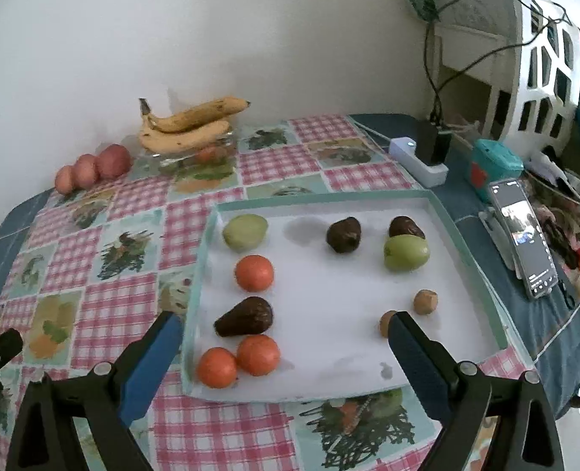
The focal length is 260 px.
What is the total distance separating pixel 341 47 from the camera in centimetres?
47.0

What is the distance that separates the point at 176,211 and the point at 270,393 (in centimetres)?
28.5

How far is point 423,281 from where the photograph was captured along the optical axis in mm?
258

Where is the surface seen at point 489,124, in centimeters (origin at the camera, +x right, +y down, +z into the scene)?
(42.5, -23.7, 39.8)

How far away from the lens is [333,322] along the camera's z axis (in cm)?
23.7

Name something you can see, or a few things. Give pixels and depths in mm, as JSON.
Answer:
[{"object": "dark avocado", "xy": [245, 317], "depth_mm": 217}, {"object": "white tray", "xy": [412, 208], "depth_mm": 336}]

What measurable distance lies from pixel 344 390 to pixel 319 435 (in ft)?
0.15

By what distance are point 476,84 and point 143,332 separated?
89.6 cm

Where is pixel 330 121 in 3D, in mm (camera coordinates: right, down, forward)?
(93, -259, 548)

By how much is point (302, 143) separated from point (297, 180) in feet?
0.48

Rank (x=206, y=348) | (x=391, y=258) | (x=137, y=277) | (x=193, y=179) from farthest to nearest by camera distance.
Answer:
(x=193, y=179), (x=137, y=277), (x=391, y=258), (x=206, y=348)

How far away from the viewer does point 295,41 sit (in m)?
0.45

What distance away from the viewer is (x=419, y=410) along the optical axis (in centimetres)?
17.0

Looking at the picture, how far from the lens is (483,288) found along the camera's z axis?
21.7 centimetres

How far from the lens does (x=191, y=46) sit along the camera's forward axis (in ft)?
1.35

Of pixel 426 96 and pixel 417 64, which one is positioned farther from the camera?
pixel 426 96

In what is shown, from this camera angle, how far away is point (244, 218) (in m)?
0.29

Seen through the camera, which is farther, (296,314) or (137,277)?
(137,277)
